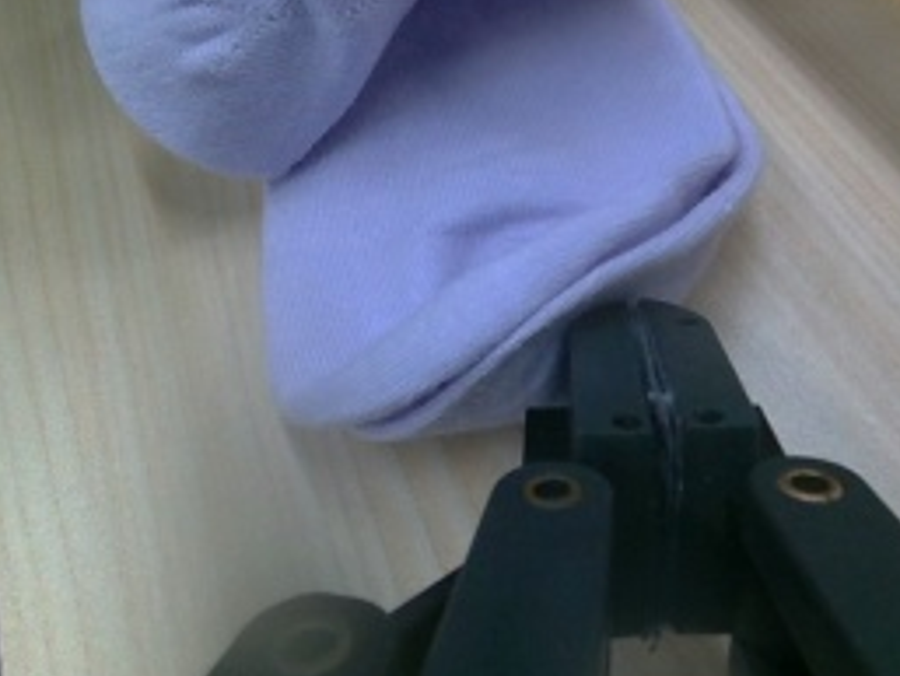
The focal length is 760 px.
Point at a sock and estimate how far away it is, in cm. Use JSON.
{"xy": [520, 190], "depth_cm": 10.1}
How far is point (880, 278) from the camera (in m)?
0.119
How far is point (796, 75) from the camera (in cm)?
14.1
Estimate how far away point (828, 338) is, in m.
0.116
